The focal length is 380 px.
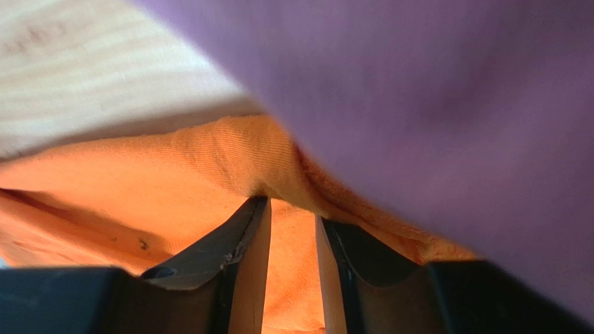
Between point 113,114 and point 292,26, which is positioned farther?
point 113,114

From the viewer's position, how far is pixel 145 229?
0.742 ft

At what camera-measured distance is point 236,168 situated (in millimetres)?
139

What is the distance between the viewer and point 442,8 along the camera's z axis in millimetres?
93

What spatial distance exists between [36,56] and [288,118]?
0.427 feet

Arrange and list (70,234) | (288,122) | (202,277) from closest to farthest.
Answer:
1. (202,277)
2. (288,122)
3. (70,234)

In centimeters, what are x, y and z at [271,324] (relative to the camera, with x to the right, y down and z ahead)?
(-1.3, 8.2, 20.0)

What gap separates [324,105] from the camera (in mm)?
123

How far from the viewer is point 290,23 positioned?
0.109 meters

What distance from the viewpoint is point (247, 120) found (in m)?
0.136

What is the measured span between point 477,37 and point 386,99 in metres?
0.029

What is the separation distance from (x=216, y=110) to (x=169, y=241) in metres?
0.110

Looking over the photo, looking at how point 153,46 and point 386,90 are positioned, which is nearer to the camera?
point 386,90

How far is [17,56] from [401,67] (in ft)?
0.598

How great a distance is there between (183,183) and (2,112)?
0.482 feet

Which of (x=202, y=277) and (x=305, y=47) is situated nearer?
(x=202, y=277)

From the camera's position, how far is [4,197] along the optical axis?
28.7 cm

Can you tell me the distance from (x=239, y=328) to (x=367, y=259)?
0.030 metres

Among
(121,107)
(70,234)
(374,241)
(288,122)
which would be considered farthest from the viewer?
(70,234)

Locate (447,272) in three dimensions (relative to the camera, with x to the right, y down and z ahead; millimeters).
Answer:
(14, 10, 35)

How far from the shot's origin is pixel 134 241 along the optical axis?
0.786ft

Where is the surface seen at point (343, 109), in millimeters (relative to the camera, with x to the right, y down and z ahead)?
(15, -18, 121)

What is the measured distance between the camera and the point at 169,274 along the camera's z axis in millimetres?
74
